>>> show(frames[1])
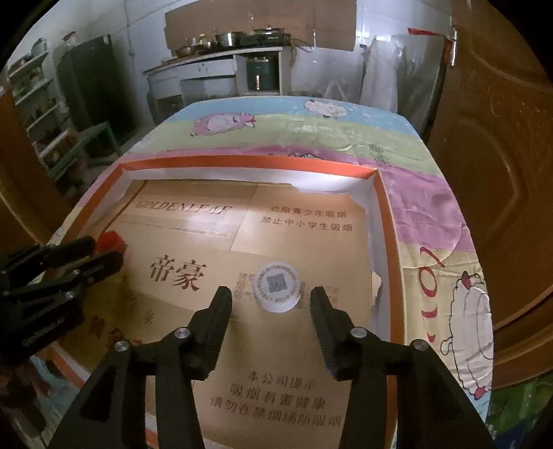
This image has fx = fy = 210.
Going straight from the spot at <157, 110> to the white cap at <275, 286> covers 216.6 cm.
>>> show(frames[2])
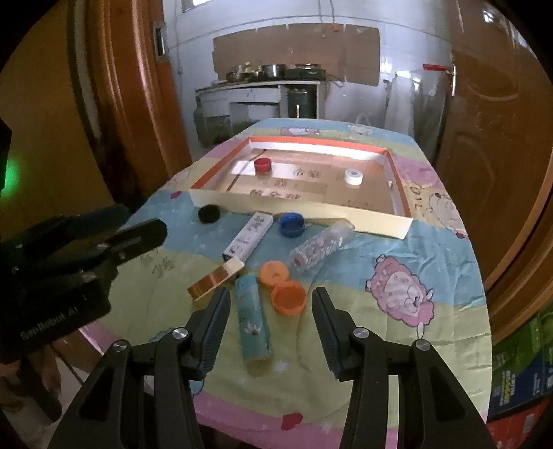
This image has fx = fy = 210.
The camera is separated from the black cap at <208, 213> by 27.9 cm.
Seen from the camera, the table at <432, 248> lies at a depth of 21.3 cm.
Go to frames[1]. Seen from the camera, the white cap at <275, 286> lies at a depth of 12.5 cm.
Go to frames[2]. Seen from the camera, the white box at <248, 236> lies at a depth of 24.1 cm.
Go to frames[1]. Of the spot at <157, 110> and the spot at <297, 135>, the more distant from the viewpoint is the spot at <157, 110>.
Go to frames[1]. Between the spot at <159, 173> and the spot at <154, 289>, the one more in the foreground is the spot at <154, 289>.
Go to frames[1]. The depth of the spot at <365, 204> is 17.5 cm.
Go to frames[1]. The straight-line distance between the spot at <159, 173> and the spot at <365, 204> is 22.4 cm.
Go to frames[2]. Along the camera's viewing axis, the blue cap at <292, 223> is 25.3 cm out.
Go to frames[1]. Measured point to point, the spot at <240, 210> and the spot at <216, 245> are 4.0 cm apart.
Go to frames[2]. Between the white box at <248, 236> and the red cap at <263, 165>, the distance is 15.9 cm.
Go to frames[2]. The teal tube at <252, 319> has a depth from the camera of 16.6 cm.
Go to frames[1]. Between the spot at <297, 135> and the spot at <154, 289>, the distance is 25.8 cm.
